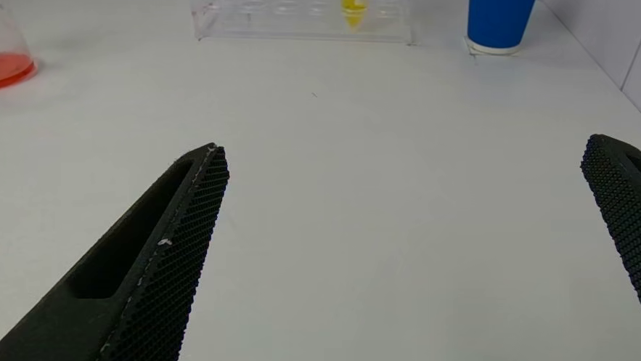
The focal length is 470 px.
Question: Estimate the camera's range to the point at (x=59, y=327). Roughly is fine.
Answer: The depth is 3 in.

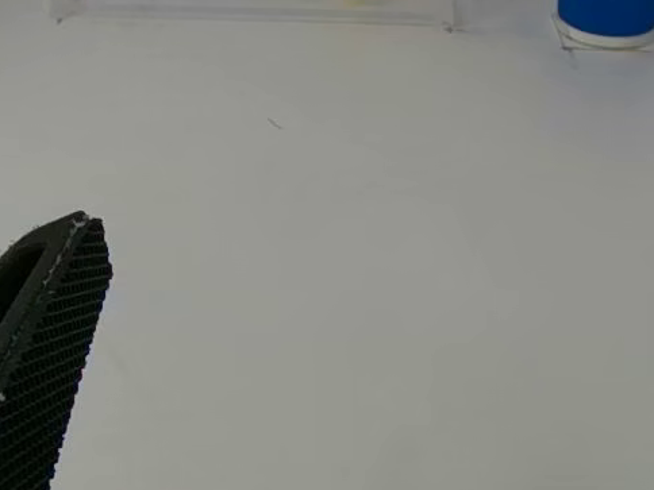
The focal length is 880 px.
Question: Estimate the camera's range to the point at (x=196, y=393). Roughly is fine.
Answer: The depth is 11 in.

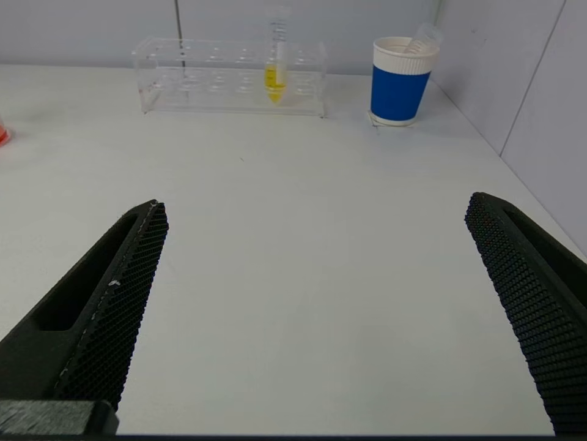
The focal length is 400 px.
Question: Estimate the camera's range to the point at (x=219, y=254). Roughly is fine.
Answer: The depth is 12 in.

